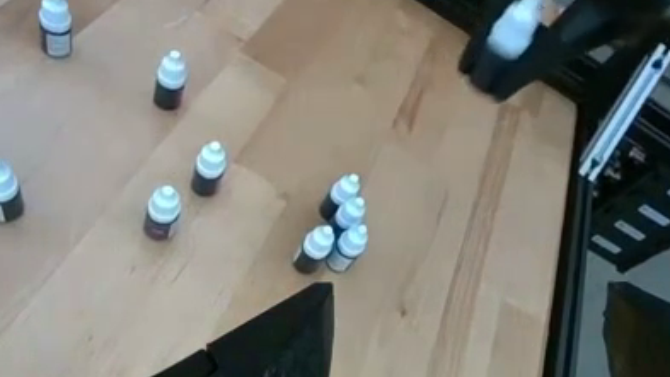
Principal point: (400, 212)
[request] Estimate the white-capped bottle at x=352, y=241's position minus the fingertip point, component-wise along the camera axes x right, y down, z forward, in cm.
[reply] (-4.2, 0.0, 25.6)
